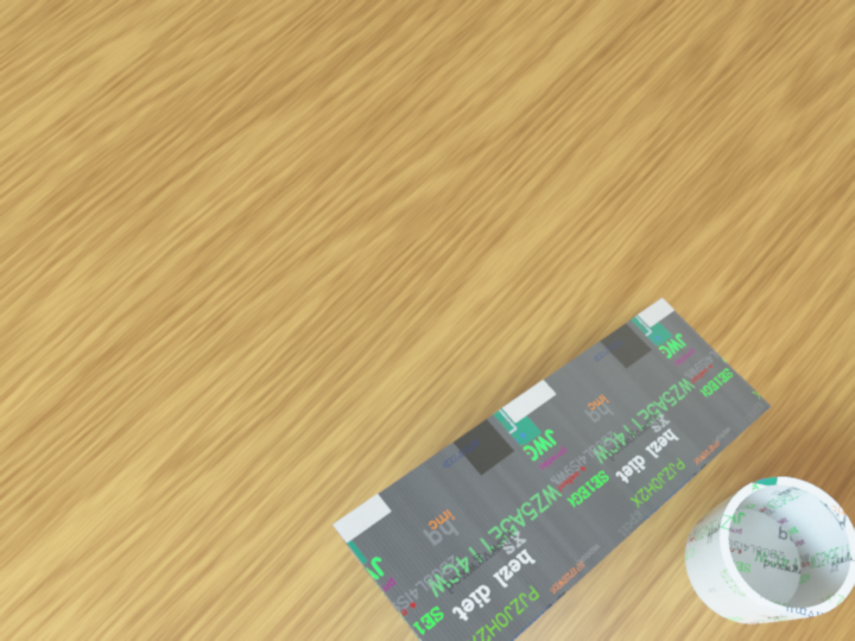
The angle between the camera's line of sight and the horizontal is 68°.
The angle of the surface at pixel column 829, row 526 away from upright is 0°.
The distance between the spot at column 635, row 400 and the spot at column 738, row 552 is 5.9 centimeters.
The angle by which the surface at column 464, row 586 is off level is 21°.
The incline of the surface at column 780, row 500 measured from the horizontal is 89°.
